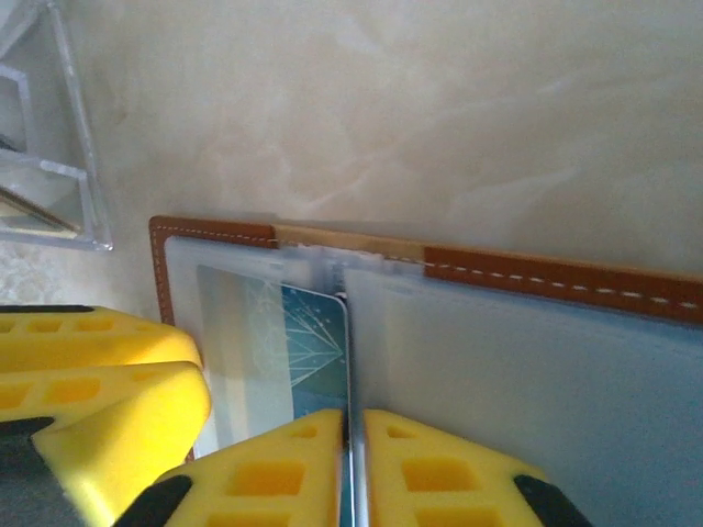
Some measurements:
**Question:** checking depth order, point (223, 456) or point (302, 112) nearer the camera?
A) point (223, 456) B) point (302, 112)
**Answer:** A)

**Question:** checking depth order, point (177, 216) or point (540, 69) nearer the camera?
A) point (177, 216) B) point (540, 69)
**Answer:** B)

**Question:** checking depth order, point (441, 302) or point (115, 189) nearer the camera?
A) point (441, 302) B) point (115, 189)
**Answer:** A)

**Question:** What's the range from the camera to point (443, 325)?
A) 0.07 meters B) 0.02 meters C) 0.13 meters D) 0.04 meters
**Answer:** A)

